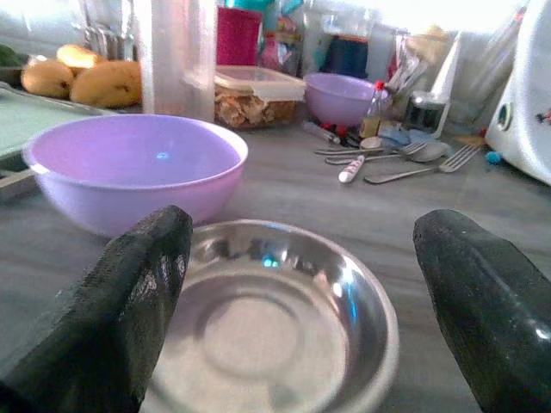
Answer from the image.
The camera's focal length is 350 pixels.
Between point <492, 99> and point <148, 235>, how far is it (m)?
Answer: I get 0.707 meters.
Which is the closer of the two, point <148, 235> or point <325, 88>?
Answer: Going with point <148, 235>.
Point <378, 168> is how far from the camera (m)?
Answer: It's about 0.439 meters away.
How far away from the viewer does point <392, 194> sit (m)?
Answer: Depth: 0.372 meters.
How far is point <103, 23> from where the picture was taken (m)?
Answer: It's about 0.634 meters away.
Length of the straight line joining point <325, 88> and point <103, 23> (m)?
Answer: They're about 0.420 meters apart.
